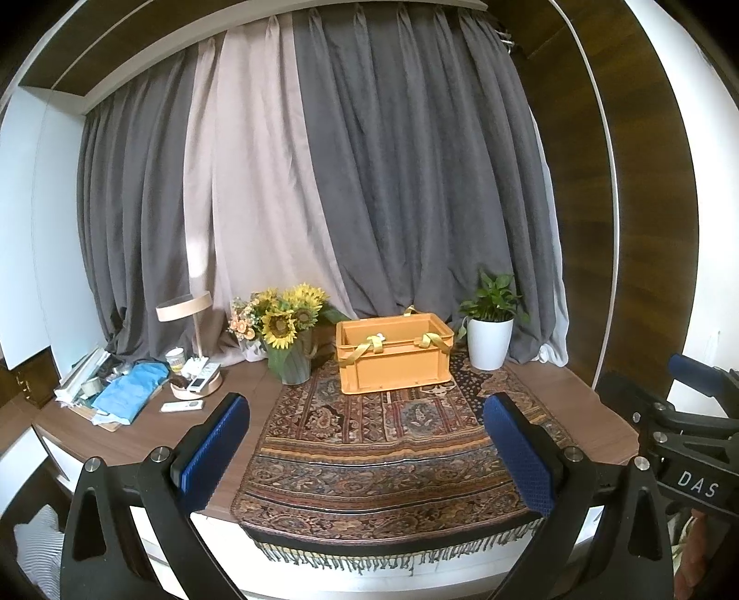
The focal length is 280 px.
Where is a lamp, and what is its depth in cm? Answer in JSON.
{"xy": [184, 309], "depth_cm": 63.0}
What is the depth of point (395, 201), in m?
0.774
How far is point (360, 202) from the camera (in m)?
0.750
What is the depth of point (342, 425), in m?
0.587
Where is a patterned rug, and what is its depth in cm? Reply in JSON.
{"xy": [393, 457], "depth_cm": 47.9}
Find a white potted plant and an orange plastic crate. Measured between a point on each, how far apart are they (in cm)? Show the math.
White potted plant: at (490, 335), depth ≈ 71.7 cm
Orange plastic crate: at (395, 353), depth ≈ 68.0 cm
Gap across the image ≈ 26.8 cm
Depth gap = 71.7 − 68.0 = 3.7 cm
Total distance = √(gap across the image² + depth gap²) = √(26.8² + 3.7²) = 27.1 cm
